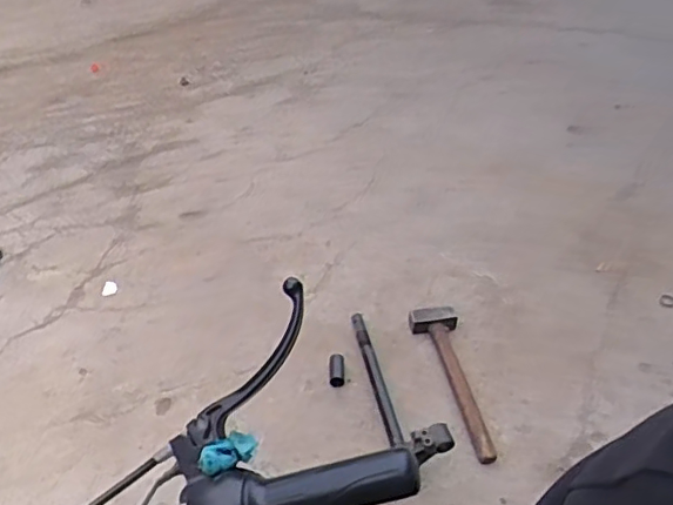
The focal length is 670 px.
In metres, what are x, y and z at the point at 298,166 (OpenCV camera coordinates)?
(-0.106, -0.243, 1.895)

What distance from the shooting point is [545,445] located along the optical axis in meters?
1.191

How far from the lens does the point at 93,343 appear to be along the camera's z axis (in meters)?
1.331

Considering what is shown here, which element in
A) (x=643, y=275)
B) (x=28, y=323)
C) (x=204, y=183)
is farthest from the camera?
(x=204, y=183)

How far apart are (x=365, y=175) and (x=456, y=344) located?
0.621 m

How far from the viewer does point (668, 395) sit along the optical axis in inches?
53.05

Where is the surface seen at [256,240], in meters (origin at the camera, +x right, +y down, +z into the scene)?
(-0.189, -0.029, 1.584)

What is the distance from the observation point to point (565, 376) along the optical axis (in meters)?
1.325

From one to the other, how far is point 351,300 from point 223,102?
1.037 meters

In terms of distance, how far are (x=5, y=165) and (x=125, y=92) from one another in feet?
1.832

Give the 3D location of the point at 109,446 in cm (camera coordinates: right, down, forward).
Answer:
(-38.7, 33.2, 113.0)

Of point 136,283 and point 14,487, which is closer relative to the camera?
point 14,487

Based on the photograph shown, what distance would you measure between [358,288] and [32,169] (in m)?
1.030

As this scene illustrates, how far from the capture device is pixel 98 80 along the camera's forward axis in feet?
7.850

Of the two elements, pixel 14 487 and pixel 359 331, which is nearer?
pixel 14 487

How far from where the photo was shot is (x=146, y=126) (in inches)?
82.19

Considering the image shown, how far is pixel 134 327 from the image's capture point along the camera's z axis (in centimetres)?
136.4

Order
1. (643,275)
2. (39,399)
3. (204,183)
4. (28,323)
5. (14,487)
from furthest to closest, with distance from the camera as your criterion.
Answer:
(204,183) > (643,275) > (28,323) > (39,399) > (14,487)

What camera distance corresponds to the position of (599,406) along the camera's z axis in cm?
128.1

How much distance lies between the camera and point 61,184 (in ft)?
5.886

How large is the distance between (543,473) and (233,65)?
72.37 inches

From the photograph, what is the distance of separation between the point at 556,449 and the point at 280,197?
0.887 m

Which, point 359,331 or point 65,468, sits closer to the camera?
point 65,468
